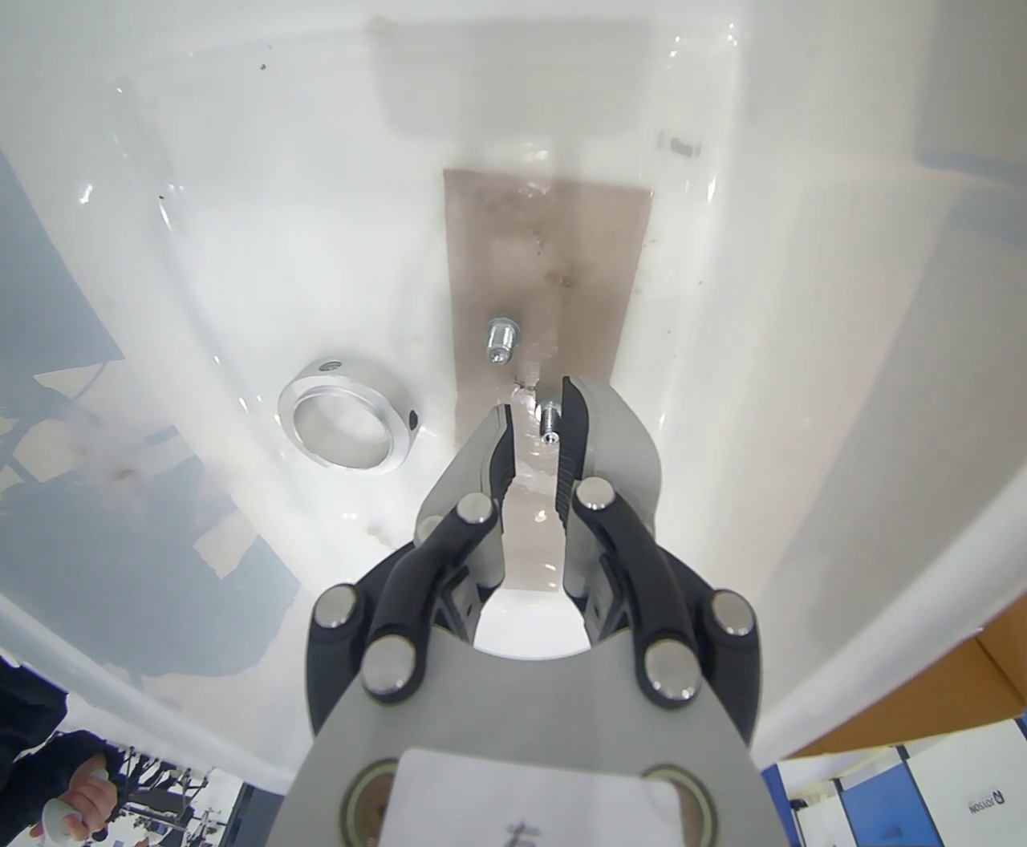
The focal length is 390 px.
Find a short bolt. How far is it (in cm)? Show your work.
Position in the image: (499, 339)
Edges: (503, 316), (503, 364)
Size in the image = 364 - 316 = 48 px
Actual size: about 1.7 cm
Distance = focal length * actual size / size in the image = 390 * 1.7 / 48 = 13.8 cm
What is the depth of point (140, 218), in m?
0.11
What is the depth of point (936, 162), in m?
0.10
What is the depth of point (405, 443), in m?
0.15
